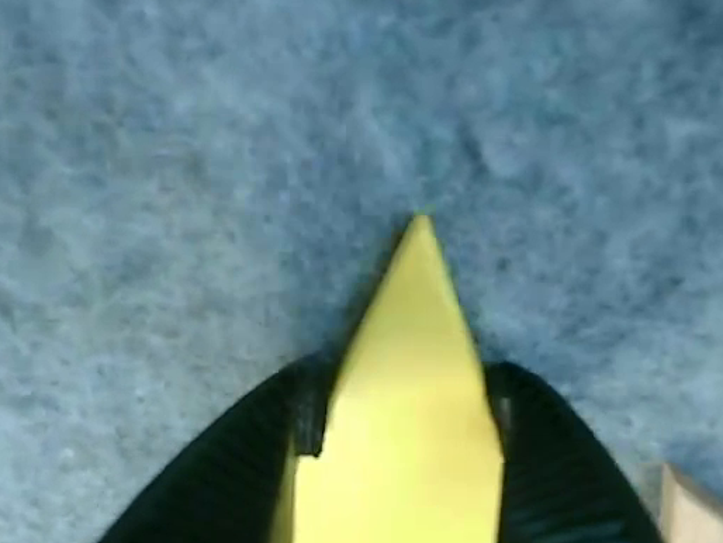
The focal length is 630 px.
Is the gap between the camera and the point at <485, 259> smaller than 2 inches? Reply YES or NO.
NO
dist the point at <179, 49> to the point at <485, 259>? [inches] Round it. Digits only.
2
camera to the point at <680, 14> longer than camera to the point at <304, 356>? Reply YES or NO.
NO
Determine the distance from the point at <24, 210> to the point at <17, 64>. [inches] Round it. Digits only.
1
Q: distance between the point at <680, 14> and the point at <304, 356>? [inches] Round it. Digits only.
3
